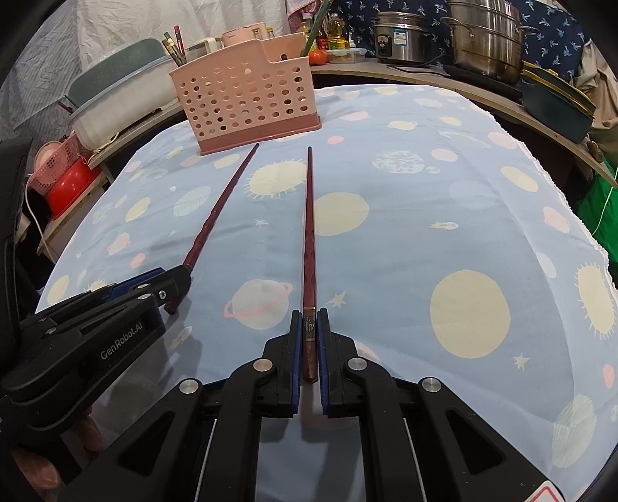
**What distance separates the point at x=160, y=108 from the camera? Spell it out.**
Five hundred sixty-two millimetres.

**Does the point at x=187, y=395 or the point at x=281, y=134 sit farther from the camera?**
The point at x=281, y=134.

**Along the viewing direction, how far away is the point at x=220, y=352? Spell it out.**
One hundred twenty-four millimetres.

**Need the camera-distance difference: the point at x=232, y=162 minus the point at x=316, y=390. Spell it out.**
One hundred seventy millimetres.

**Report the depth value at the point at x=394, y=326. Spell it out.**
One hundred sixteen millimetres.

